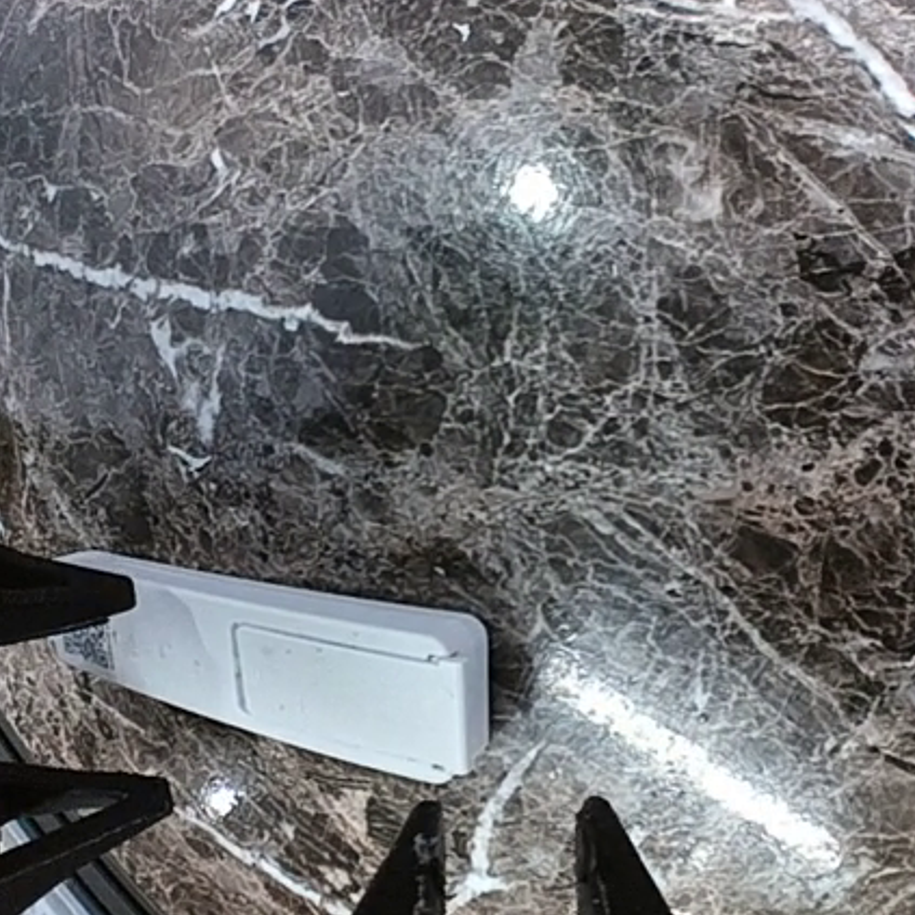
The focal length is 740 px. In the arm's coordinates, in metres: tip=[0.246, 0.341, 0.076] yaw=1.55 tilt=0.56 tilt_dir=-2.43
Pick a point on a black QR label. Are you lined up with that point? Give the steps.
Black QR label: at (98, 645)
Going straight down, the gripper lands at: (626, 683)
Error right in the picture ≈ -0.152 m
Error up in the picture ≈ -0.009 m (as if seen from straight overhead; perspective puts the point's pixel above the landing spot)
Picture right, in the arm's axes = (cos(yaw), sin(yaw)) = (cos(1.55), sin(1.55)) = (0.021, 1.000)
Picture up, in the arm's axes = (-sin(yaw), cos(yaw)) = (-1.000, 0.021)
Move = error right · picture right + error up · picture up = -0.152 · (0.021, 1.000) + (-0.009) · (-1.000, 0.021) = (0.006, -0.152) m
New position = tip + move = (0.246, 0.341) + (0.006, -0.152) = (0.252, 0.189) m
Distance to move = √(0.006² + (-0.152)²) = 0.152 m
Lined up (within 0.02 m)? 0.152 ≥ 0.02, so no
